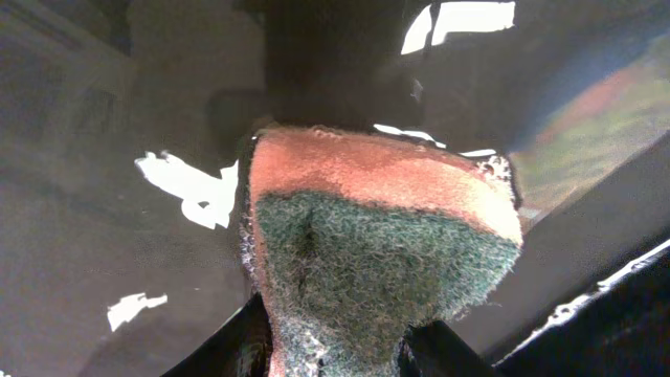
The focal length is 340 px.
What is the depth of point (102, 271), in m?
0.089
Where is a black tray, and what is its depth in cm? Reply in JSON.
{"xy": [105, 209], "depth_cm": 7.9}
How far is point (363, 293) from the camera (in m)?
0.067
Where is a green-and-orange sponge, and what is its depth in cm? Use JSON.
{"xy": [378, 241], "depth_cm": 6.1}
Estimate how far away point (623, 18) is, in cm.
6.3
